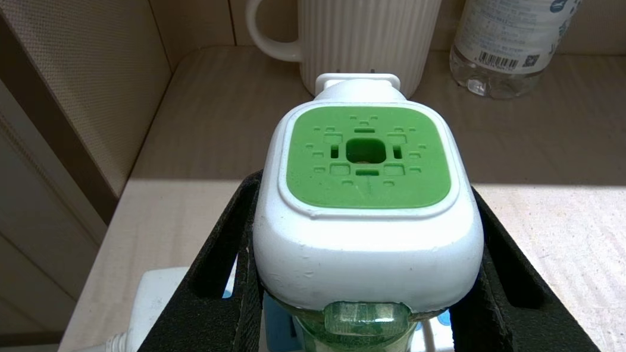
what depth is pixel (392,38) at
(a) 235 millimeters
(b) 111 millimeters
(a) 235 millimeters
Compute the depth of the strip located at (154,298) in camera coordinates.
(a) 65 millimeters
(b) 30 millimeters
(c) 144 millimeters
(c) 144 millimeters
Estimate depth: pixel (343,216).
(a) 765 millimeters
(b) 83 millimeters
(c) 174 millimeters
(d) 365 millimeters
(b) 83 millimeters
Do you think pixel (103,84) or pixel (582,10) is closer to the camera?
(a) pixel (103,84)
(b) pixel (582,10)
(a) pixel (103,84)
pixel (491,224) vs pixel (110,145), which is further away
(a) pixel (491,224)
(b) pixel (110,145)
(b) pixel (110,145)
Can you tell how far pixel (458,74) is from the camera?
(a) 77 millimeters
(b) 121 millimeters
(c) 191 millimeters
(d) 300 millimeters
(d) 300 millimeters
